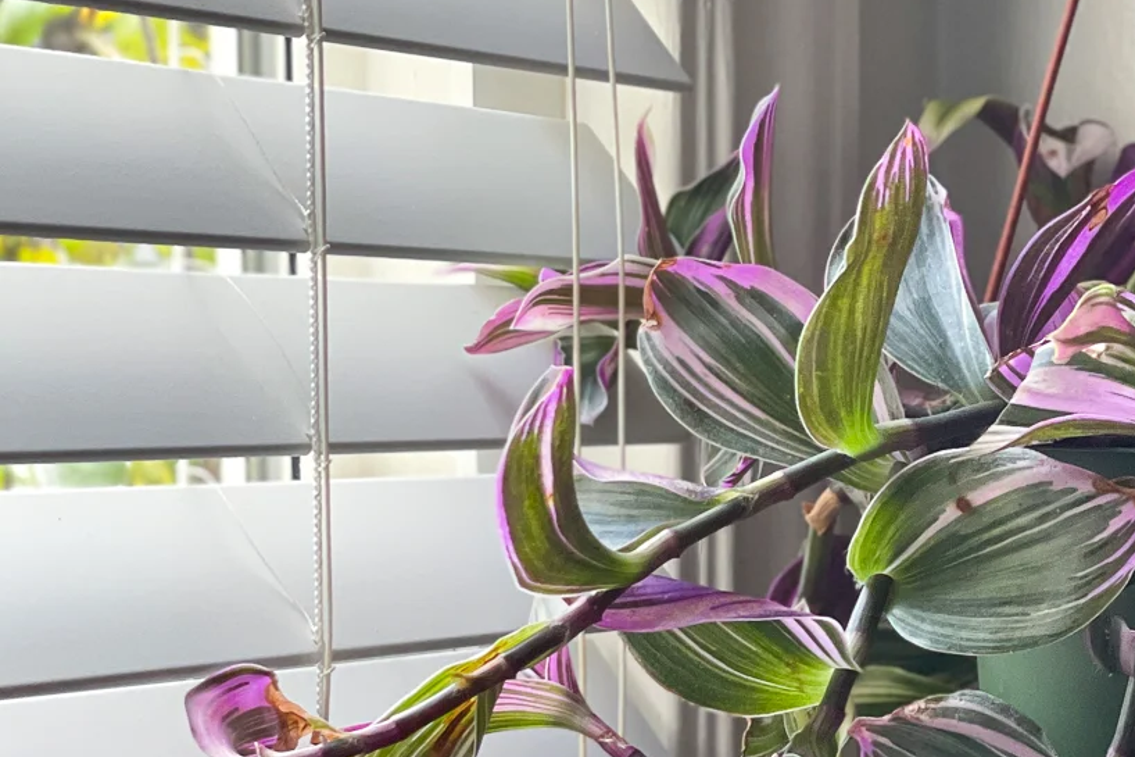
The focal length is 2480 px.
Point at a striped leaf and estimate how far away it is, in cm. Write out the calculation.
Position in the image: (860, 300)
Opposite edges: (822, 441), (910, 124)
Span in pixels = √((910 - 822)² + (441 - 124)²) = 329 px
Actual span ≈ 7.0 cm
Depth = focal length · actual span / span in pixels = 2480 · 7.0 / 329 = 52.8 cm
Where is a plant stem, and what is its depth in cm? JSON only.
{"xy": [605, 597], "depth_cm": 53.6}
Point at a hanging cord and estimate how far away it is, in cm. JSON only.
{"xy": [626, 460], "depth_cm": 80.1}
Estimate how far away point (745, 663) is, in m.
0.550
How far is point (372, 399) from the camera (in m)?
0.713
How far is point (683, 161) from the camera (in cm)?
80.5
